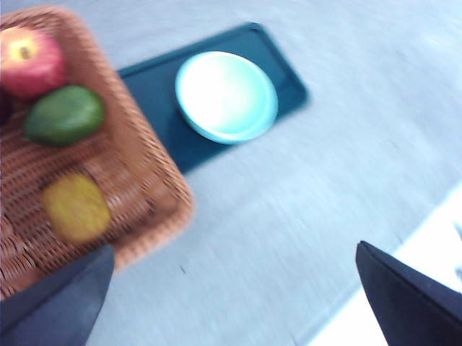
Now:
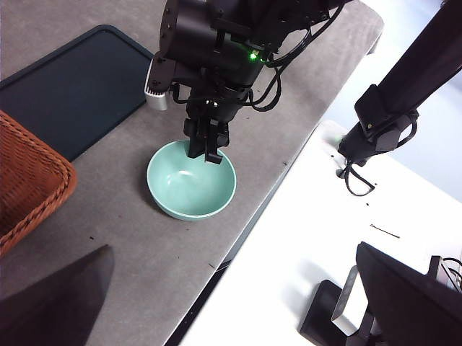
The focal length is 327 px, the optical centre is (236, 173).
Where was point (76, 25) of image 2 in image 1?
[222, 15]
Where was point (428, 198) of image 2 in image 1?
out of view
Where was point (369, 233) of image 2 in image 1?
out of view
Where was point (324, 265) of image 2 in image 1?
out of view
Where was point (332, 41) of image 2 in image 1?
out of view
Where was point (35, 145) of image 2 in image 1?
[161, 161]
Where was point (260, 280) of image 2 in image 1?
out of view
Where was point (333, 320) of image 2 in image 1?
out of view
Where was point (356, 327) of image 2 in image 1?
out of view
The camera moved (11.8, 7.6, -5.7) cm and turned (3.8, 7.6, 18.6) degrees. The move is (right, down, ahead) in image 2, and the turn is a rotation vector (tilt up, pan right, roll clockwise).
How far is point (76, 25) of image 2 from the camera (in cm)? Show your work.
In image 1: (222, 15)
Lens distortion: small
Corrected for the turn = (222, 15) rotated by (-3.8, -7.6, -18.6) degrees = (133, 57)
Disparity in x = 133 − 76 = 57 px
Pixels from centre = 133 − 236 = -103 px
Depth = (focal length × move right − pixels from centre × move ahead) / disparity = (327 × 11.8 − (-103) × (-5.7)) / 57 = (3858.6 − 587.1) / 57 = 3271.5 / 57 = 57.4 cm
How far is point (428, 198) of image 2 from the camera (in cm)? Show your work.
In image 1: out of view, so can't triangulate
Depth by eye ≈ 61.2 cm
